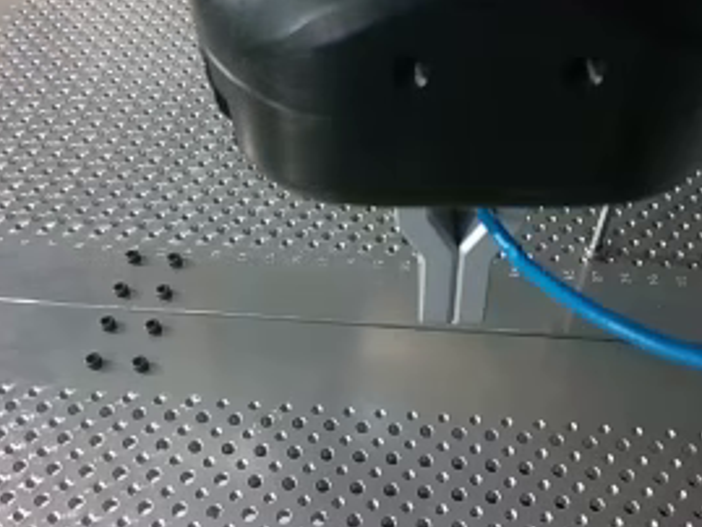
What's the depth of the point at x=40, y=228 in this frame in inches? 24.0 inches.
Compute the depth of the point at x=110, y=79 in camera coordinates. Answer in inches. 28.6 inches.
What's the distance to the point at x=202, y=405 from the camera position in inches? 19.9 inches.
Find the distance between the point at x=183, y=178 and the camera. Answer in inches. 25.3 inches.
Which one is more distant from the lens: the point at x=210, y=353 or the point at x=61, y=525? The point at x=210, y=353.
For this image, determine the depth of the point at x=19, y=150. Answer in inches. 26.3 inches.
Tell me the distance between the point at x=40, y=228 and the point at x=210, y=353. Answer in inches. 7.1 inches.
